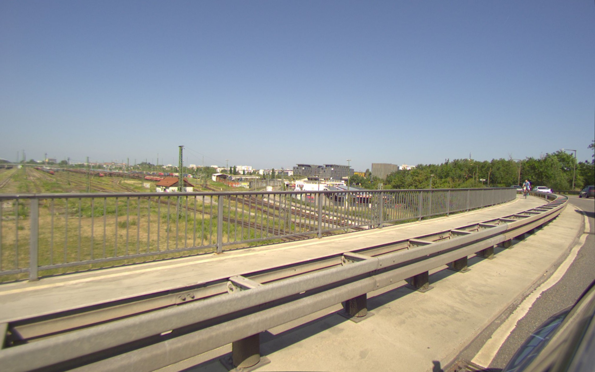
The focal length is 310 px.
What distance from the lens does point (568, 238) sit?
26.4ft

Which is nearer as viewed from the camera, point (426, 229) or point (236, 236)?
point (426, 229)

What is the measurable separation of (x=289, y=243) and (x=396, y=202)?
37659 millimetres

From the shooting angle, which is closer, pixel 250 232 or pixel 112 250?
pixel 112 250

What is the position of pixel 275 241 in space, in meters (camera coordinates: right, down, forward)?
(-2.53, 7.80, 42.48)

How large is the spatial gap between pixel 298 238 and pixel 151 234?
73.4 feet

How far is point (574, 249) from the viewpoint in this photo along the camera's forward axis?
698 cm

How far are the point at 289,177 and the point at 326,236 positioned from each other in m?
13.0

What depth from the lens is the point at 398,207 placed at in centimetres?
873

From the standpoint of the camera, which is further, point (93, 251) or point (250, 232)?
point (250, 232)

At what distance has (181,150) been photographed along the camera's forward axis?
5957 centimetres

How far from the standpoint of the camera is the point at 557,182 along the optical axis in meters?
72.4

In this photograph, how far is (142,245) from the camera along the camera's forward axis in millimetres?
39592

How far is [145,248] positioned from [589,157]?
236ft

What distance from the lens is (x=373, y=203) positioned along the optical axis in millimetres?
7910

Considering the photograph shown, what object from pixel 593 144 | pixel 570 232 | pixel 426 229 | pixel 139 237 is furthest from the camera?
pixel 593 144

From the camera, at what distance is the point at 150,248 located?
3815 cm

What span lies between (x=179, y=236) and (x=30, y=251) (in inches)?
670

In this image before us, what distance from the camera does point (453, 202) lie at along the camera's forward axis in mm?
11704

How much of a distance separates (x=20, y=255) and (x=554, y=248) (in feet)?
148

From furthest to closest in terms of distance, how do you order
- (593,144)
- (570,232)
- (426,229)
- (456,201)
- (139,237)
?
(593,144) > (139,237) > (456,201) > (570,232) > (426,229)

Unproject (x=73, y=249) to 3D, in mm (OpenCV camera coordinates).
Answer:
(-26215, 7704, 36670)

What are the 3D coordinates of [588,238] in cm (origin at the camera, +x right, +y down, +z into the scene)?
(799, 147, 833)
